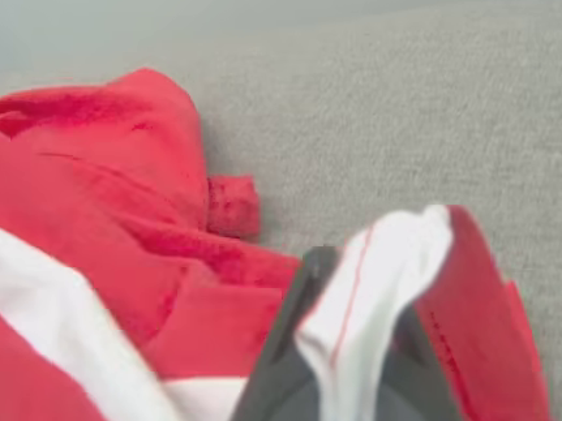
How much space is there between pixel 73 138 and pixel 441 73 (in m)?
0.161

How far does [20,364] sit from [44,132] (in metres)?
0.149

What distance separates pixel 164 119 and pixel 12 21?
86.4 centimetres

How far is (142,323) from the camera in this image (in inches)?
6.67

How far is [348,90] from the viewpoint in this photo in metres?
0.304

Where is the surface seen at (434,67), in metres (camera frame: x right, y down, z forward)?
(0.071, -0.066, 0.294)

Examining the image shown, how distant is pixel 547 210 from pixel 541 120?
4.9 cm

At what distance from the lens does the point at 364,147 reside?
261mm

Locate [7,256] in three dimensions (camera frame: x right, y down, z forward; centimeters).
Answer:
(-7.2, 1.2, 17.3)

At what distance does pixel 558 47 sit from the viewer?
270 millimetres

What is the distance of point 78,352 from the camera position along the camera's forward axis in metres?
0.153

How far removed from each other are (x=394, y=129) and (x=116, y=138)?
0.112 metres

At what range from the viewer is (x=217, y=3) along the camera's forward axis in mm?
803

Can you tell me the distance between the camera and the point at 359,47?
34.2 cm

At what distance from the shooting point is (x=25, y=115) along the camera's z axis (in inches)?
11.88

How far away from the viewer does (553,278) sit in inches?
7.13

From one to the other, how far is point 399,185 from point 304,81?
0.377 feet

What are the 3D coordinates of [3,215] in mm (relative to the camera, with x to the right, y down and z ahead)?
(-77, 2, 183)
